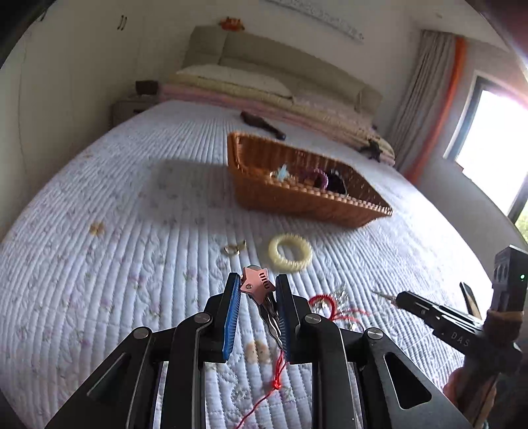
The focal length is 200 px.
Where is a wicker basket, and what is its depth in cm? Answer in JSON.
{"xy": [251, 155], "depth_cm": 37.2}
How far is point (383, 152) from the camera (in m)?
1.292
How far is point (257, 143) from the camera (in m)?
0.365
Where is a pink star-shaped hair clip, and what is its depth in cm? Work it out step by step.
Location: (257, 285)
Edge pixels: (242, 271), (270, 292)
Apparent span = sqrt((270 - 242)^2 + (292 - 271)^2) = 35 px
Physical span: about 2.1 cm
Depth = focal length * physical span / apparent span = 200 * 2.1 / 35 = 12.0 cm
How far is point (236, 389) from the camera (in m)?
0.112
